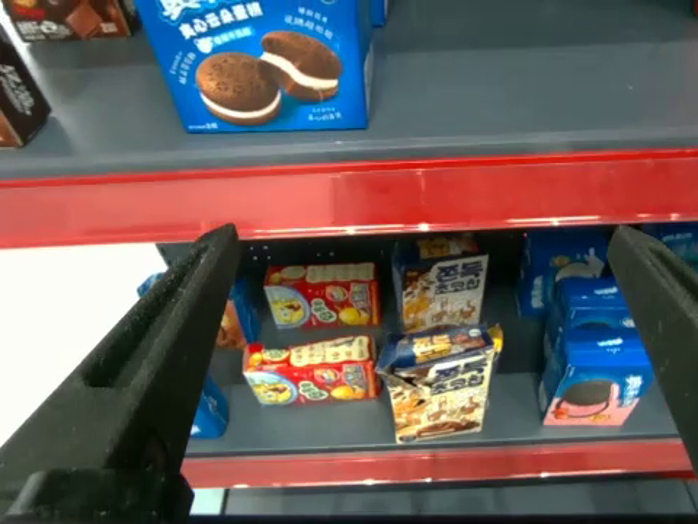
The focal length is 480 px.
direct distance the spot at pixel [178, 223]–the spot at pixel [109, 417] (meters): 0.22
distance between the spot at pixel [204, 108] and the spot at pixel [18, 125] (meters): 0.11
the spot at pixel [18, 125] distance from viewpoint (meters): 0.29
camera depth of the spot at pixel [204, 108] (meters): 0.27
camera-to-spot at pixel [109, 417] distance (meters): 0.08
